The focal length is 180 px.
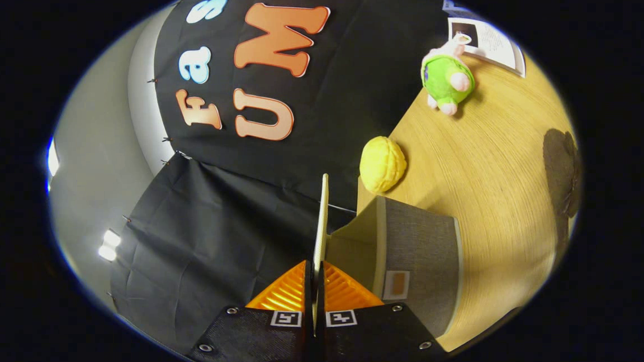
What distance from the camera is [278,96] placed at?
2.169 ft

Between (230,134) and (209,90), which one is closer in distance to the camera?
(209,90)

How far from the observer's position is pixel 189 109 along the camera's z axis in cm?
76.2

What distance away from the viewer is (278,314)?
6.3 cm

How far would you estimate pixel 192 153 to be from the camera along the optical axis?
3.551ft

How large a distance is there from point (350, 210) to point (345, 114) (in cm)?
75.0

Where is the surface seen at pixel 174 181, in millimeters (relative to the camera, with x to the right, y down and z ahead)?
(-1008, -1, 961)

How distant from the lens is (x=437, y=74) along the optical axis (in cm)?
23.6

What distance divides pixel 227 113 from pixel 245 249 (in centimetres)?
81.2

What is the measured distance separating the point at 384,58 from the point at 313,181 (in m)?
0.838

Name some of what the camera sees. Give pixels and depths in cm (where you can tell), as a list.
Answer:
- thin pale lid [322,222]
- storage box [418,256]: 17.4 cm
- wooden table [488,166]

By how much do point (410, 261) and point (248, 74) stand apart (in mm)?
821

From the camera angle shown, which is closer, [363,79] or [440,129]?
[440,129]

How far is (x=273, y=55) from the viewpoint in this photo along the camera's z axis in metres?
0.498

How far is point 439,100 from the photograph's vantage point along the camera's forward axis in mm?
298

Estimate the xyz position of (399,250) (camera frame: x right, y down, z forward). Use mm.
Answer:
(84, 85, 171)

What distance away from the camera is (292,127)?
31.24 inches

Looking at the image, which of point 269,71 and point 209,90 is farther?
point 209,90
